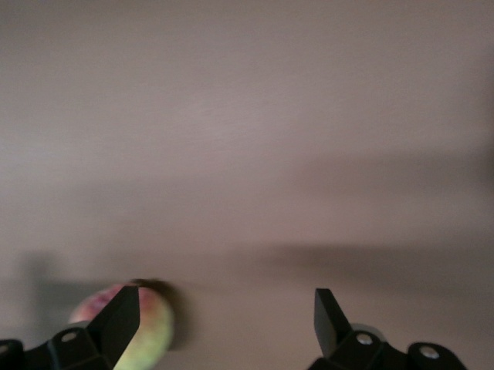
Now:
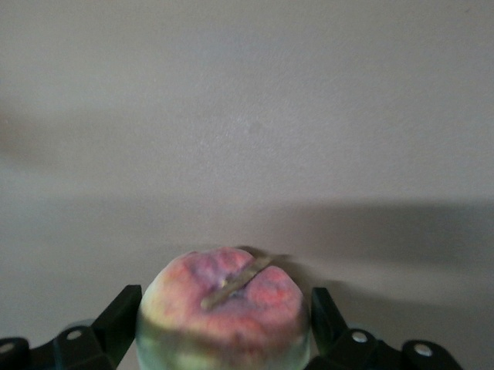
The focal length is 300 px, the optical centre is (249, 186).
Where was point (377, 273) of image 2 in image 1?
[200, 293]
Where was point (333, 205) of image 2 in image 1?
[174, 257]
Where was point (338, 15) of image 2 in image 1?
[159, 149]
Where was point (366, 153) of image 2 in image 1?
[184, 228]
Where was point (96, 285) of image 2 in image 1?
[61, 306]
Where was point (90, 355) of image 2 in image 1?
on the gripper
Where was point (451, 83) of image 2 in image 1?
[219, 189]
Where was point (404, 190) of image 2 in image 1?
[206, 248]
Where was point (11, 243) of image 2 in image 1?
[9, 284]
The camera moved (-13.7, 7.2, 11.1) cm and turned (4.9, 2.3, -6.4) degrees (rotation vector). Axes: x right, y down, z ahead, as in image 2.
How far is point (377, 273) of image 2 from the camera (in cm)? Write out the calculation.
In image 1: (200, 293)
Lens distortion: small
With the camera's turn undone = (200, 293) rotated by (-4.9, -2.3, 6.4) degrees = (172, 317)
Parallax in x = 172 - 377 = -205 px
Pixels from centre = 172 - 249 = -77 px
Depth = (focal length * move right - pixels from centre * move ahead) / parallax = (300 * (-13.7) - (-77) * 11.1) / (-205) = (-4110 - (-854.7)) / (-205) = -3255.3 / (-205) = 15.9 cm
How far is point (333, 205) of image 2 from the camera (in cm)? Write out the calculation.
In image 1: (174, 257)
Lens distortion: small
With the camera's turn undone = (174, 257) rotated by (-4.9, -2.3, 6.4) degrees = (150, 276)
Parallax in x = 150 - 333 = -183 px
Pixels from centre = 150 - 249 = -99 px
Depth = (focal length * move right - pixels from centre * move ahead) / parallax = (300 * (-13.7) - (-99) * 11.1) / (-183) = (-4110 - (-1098.9)) / (-183) = -3011.1 / (-183) = 16.5 cm
